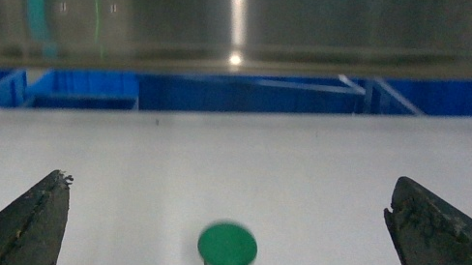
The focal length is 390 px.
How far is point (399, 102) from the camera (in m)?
0.763
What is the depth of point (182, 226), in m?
0.355
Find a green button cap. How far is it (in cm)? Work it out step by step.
Pixel: (227, 247)
Edges: (198, 246), (256, 246)
Size in the image = 256 − 198 = 58 px
Physical size ≈ 3.6 cm
Distance from the camera = focal length × physical size ÷ size in the image = 390 × 3.6 ÷ 58 = 24.2 cm
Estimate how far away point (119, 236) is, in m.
0.343
